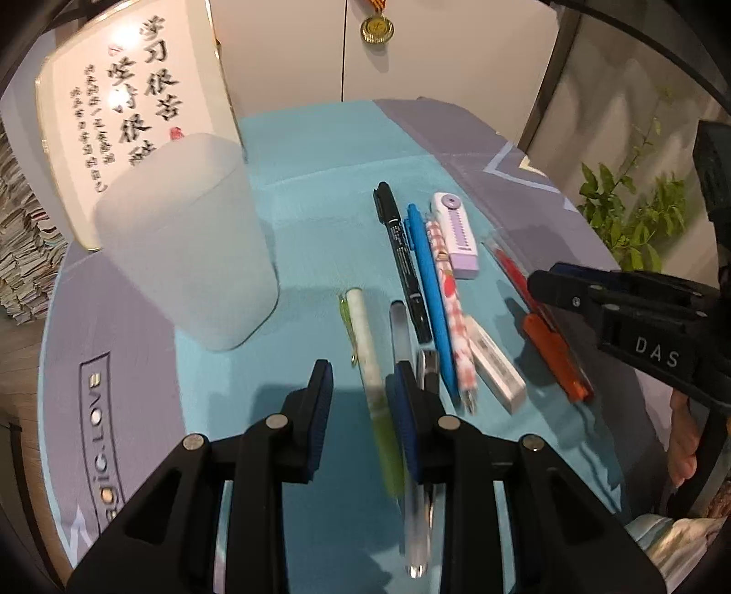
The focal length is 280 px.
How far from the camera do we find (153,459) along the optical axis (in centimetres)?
10.5

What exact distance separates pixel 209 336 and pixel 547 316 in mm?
213

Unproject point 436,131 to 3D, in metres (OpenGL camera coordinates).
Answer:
(0.087, 0.210, -0.301)

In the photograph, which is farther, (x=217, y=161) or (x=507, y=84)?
(x=507, y=84)

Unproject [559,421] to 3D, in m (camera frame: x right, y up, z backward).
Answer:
(0.121, -0.078, -0.133)

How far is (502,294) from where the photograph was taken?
0.180 metres

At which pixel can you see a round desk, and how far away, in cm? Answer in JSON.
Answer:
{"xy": [137, 366], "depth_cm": 13.2}

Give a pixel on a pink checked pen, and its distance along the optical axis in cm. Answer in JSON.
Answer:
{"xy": [450, 311], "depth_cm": 15.2}

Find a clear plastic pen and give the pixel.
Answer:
(411,503)

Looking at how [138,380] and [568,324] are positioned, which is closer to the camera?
[138,380]

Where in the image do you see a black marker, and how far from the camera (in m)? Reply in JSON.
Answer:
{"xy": [402, 261], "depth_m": 0.180}

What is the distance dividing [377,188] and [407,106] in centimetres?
23.2

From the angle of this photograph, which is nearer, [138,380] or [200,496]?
[200,496]

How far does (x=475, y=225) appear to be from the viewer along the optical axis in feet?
0.700

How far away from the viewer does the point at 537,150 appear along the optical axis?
0.684m

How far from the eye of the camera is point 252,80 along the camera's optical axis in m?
0.380

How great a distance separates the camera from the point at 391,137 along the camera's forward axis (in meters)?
0.280

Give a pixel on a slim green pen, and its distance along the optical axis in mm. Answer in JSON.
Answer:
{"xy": [373, 366], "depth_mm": 145}

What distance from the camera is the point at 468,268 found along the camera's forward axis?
176 mm

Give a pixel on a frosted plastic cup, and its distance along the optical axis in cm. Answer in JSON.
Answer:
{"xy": [192, 242], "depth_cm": 8.3}

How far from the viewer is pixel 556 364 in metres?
0.145

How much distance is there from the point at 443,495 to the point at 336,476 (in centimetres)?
5.5

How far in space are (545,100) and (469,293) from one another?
81.5 cm
